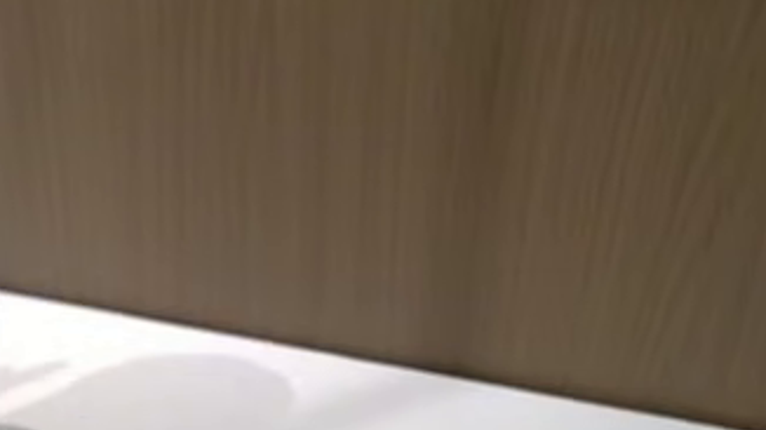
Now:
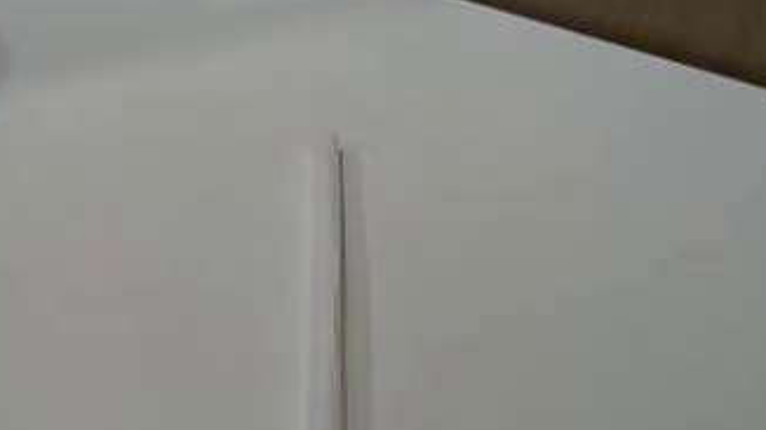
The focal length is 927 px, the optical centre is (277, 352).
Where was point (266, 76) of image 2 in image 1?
out of view
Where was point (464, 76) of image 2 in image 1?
out of view
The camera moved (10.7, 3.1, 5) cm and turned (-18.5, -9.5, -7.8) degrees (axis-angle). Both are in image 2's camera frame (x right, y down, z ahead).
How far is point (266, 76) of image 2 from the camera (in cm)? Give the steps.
In image 1: out of view, so can't triangulate
Depth ≈ 31.7 cm
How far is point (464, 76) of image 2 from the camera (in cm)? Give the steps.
In image 1: out of view, so can't triangulate
Depth ≈ 32.0 cm
